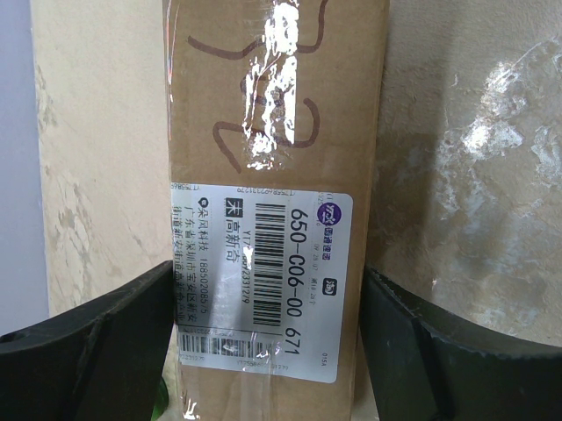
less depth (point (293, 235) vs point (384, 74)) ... Point (293, 235).
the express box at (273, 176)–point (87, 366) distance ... 2.9 inches.
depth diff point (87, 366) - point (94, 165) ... -10.9 inches.
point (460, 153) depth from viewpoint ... 5.9 inches.
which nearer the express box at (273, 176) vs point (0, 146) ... The express box at (273, 176).
